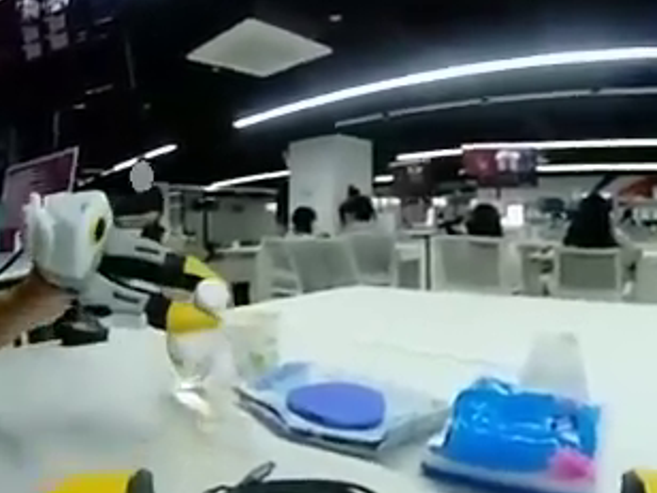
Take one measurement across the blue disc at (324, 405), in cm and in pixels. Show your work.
Physical size: about 9.7 cm
Edges: (289, 405), (385, 405)
Apparent size = 385 - 289 = 96 px
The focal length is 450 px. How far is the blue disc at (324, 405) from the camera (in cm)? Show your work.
Depth = focal length * physical size / apparent size = 450 * 9.7 / 96 = 45.5 cm
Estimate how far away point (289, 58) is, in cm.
413.1
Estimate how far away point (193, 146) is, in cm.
521.0
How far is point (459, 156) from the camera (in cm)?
518.0
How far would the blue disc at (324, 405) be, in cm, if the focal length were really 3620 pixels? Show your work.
Depth = focal length * physical size / apparent size = 3620 * 9.7 / 96 = 365.8 cm
